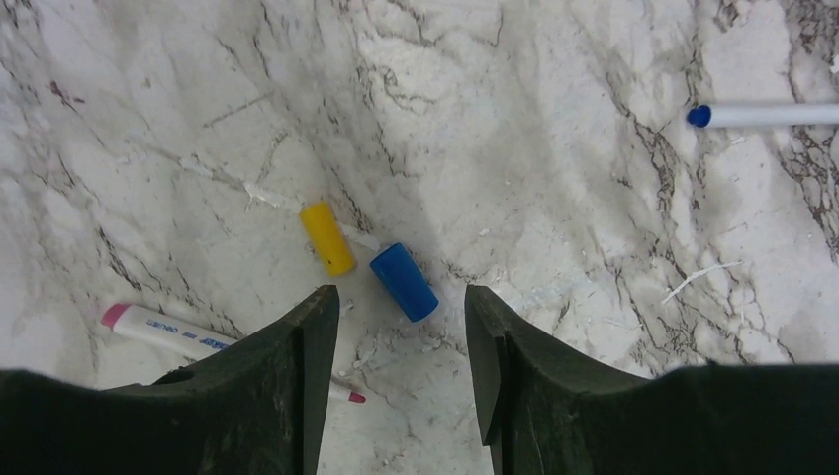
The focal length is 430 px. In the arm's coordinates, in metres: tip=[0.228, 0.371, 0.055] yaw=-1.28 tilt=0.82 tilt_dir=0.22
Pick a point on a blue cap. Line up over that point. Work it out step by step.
Blue cap: pixel (394, 267)
Going straight down, the gripper lands at: (400, 280)
Error right in the image: about -0.003 m
Error up in the image: about 0.005 m
Image right, in the arm's axes = (cos(yaw), sin(yaw)) = (cos(-1.28), sin(-1.28)) = (0.287, -0.958)
Image up, in the arm's axes = (-sin(yaw), cos(yaw)) = (0.958, 0.287)
Move = error right * image right + error up * image up = -0.003 * (0.287, -0.958) + 0.005 * (0.958, 0.287) = (0.004, 0.004) m
New position = tip + move = (0.228, 0.371) + (0.004, 0.004) = (0.232, 0.375) m
Length of the move = sqrt(0.004^2 + 0.004^2) = 0.006 m
Lined up to begin with (within 0.02 m)? 0.006 < 0.02, so yes
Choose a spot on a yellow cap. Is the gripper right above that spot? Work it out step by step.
Yellow cap: pixel (330, 246)
Going straight down, the gripper lands at: (400, 280)
Error right in the image: about -0.029 m
Error up in the image: about 0.014 m
Image right, in the arm's axes = (cos(yaw), sin(yaw)) = (cos(-1.28), sin(-1.28)) = (0.287, -0.958)
Image up, in the arm's axes = (-sin(yaw), cos(yaw)) = (0.958, 0.287)
Move = error right * image right + error up * image up = -0.029 * (0.287, -0.958) + 0.014 * (0.958, 0.287) = (0.005, 0.032) m
New position = tip + move = (0.228, 0.371) + (0.005, 0.032) = (0.233, 0.403) m
Length of the move = sqrt(0.005^2 + 0.032^2) = 0.032 m
Lined up (within 0.02 m)? 0.032 >= 0.02, so no
